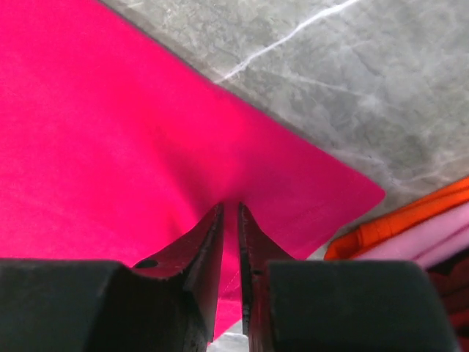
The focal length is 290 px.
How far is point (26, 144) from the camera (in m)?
0.126
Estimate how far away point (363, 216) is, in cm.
16.5
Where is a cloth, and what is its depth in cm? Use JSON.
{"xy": [374, 232], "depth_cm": 15.8}
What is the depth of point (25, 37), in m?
0.102
